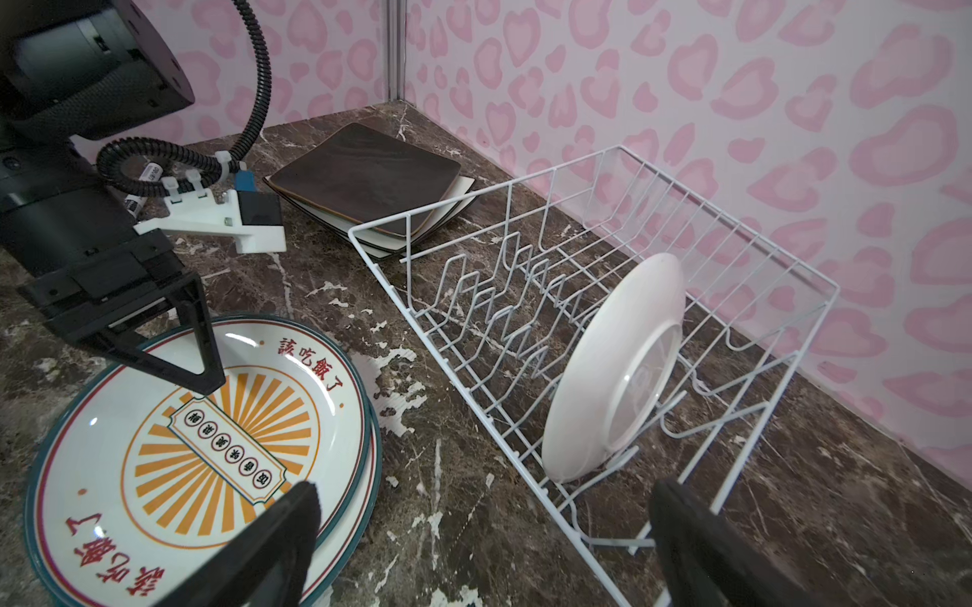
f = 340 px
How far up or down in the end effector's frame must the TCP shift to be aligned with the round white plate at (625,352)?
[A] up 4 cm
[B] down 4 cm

B

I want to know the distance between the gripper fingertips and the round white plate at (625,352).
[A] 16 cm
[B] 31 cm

A

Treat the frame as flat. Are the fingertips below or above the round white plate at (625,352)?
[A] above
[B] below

B

